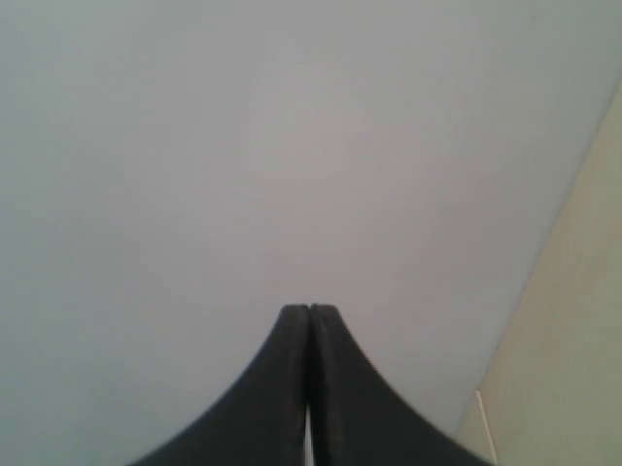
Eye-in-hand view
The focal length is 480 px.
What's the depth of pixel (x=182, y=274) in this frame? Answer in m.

0.682m.

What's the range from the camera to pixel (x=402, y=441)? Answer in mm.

64mm.

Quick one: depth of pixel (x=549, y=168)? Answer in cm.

61.7cm.

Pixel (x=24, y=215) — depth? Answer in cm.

68.1cm.

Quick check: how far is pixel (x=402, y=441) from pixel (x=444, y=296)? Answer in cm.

64.6cm.

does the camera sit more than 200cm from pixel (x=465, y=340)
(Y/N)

N.

